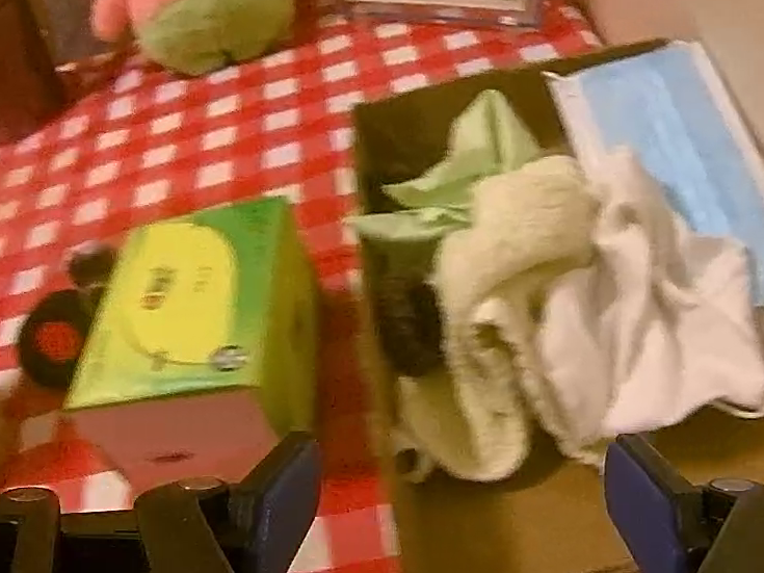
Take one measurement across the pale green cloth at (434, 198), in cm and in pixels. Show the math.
Actual size ≈ 9.4 cm
Edge pixels: (389, 242), (517, 118)
Size in the image = √((517 - 389)² + (242 - 118)²) = 178 px
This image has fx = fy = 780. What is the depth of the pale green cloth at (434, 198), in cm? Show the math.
Depth = focal length · actual size / size in the image = 780 · 9.4 / 178 = 41.2 cm
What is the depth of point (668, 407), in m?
0.309
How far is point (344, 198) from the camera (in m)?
0.520
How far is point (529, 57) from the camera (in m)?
0.617
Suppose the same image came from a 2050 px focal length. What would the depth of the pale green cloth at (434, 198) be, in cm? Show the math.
Depth = focal length · actual size / size in the image = 2050 · 9.4 / 178 = 108.3 cm
